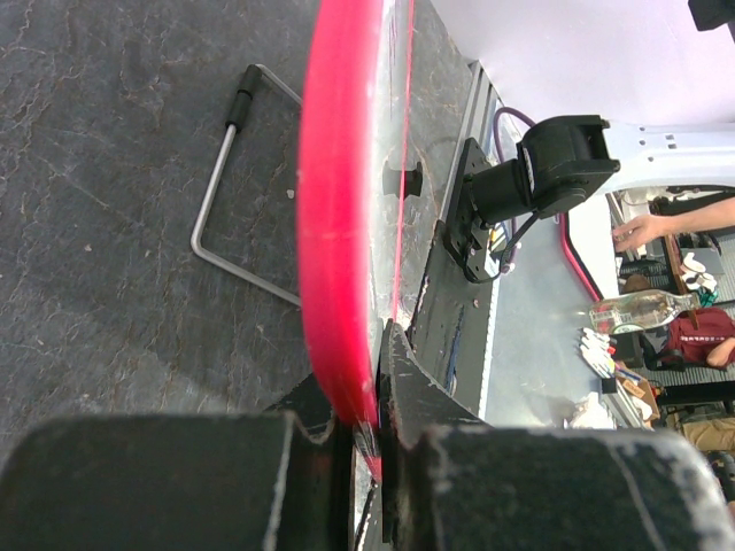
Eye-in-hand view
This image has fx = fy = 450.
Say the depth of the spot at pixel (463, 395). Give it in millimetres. 410 millimetres.
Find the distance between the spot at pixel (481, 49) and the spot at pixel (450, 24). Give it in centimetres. 6.4 centimetres.
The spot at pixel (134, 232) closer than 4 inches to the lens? No.
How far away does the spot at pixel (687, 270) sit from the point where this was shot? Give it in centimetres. 300.4 centimetres.
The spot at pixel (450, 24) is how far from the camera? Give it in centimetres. 66.2 centimetres.
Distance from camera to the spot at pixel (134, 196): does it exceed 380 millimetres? No.
